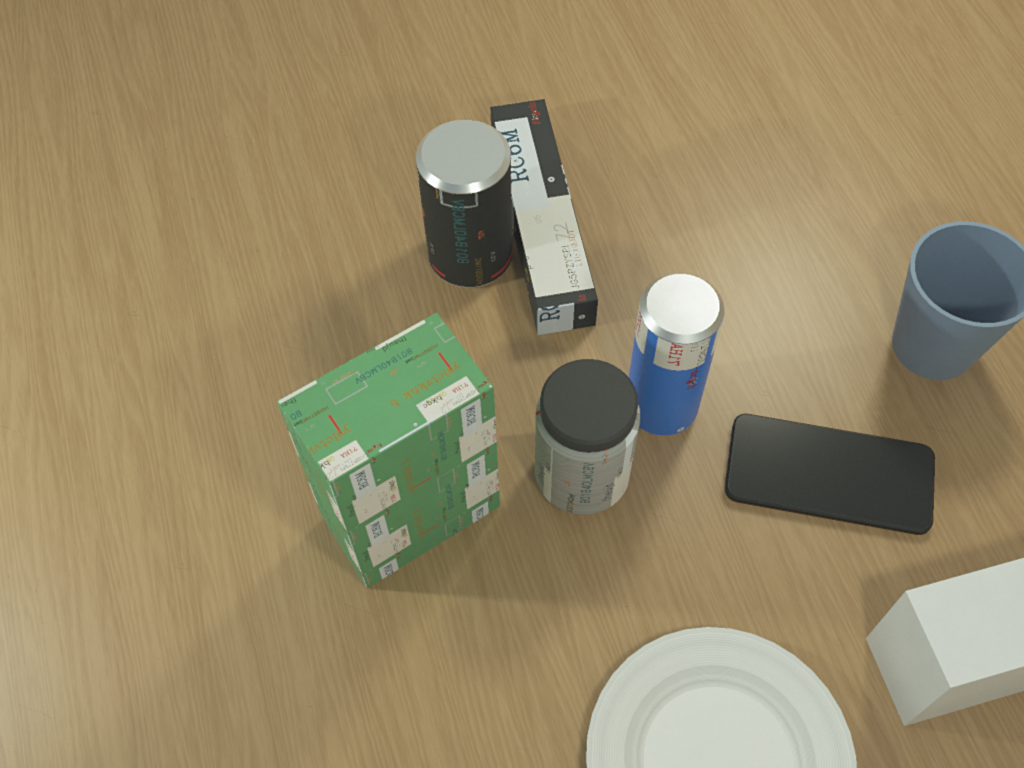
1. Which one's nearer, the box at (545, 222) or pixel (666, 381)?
Pixel (666, 381).
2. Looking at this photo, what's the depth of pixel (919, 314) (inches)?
31.1 in.
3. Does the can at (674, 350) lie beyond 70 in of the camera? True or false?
False.
